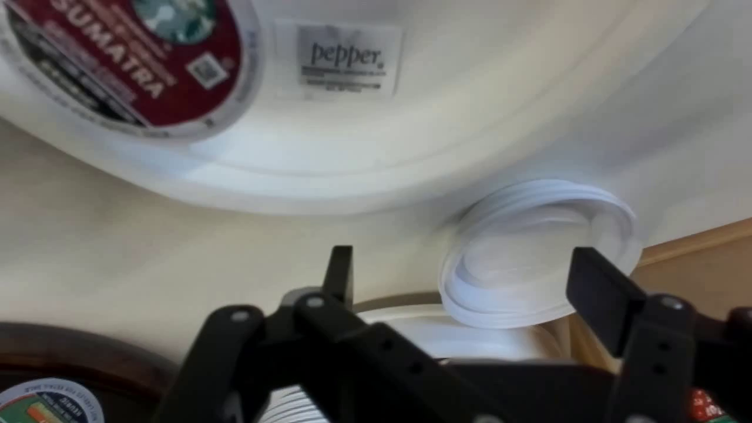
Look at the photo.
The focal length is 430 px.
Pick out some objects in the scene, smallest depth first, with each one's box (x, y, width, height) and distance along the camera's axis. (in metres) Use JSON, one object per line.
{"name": "white plastic lid", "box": [260, 304, 309, 119], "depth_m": 0.218}
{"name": "white plastic lid", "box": [439, 180, 203, 148], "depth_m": 0.223}

